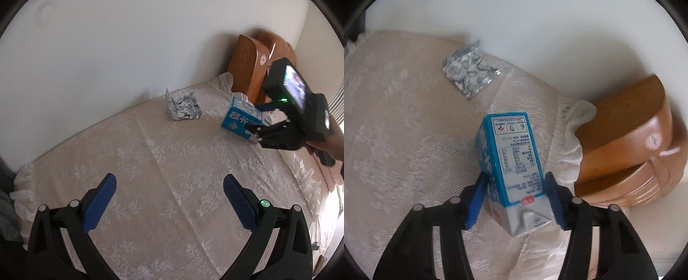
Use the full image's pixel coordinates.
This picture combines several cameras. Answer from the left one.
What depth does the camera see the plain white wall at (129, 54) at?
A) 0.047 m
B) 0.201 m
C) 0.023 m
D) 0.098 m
B)
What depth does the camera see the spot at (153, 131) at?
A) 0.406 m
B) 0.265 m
B)
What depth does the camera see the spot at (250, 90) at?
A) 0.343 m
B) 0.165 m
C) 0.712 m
A)
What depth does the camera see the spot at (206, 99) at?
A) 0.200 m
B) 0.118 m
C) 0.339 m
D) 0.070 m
C)
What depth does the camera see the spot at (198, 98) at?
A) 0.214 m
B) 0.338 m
B)
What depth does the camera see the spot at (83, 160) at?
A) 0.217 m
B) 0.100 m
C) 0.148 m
A)
